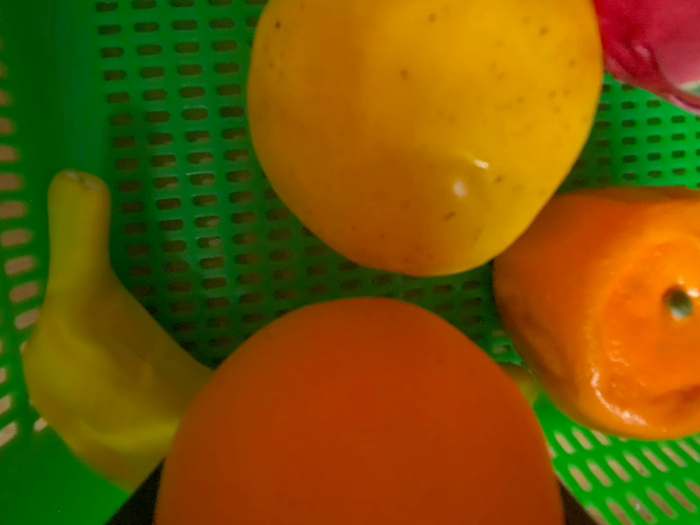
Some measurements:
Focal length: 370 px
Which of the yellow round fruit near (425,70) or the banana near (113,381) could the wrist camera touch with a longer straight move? The banana.
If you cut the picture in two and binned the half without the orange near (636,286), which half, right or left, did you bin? Left.
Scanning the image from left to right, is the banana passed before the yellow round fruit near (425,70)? Yes.
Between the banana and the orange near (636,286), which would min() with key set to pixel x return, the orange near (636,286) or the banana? The banana.
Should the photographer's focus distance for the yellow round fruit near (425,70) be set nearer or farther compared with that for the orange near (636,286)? Nearer.
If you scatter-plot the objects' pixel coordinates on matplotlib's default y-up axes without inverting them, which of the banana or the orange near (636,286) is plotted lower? The orange.
